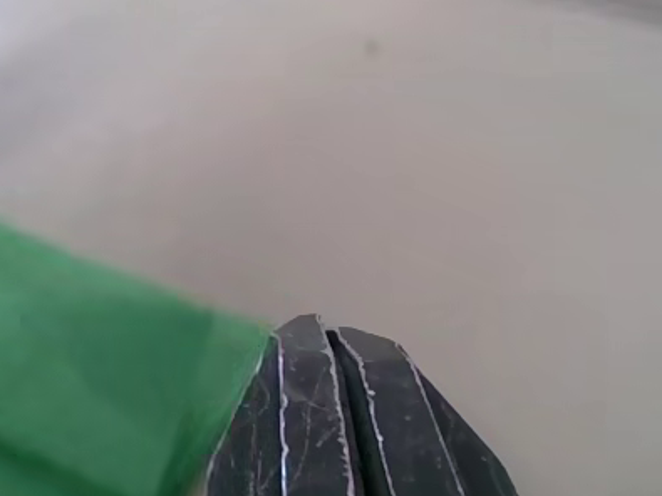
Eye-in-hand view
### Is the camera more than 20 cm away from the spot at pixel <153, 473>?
nope

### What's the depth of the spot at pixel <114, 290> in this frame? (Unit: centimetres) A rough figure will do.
14 cm

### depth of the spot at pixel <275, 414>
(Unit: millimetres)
70 mm

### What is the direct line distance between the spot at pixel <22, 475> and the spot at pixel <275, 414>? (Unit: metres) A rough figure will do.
0.06 m

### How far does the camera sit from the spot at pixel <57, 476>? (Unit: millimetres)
106 mm

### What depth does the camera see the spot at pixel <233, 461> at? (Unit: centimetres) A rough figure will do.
7 cm

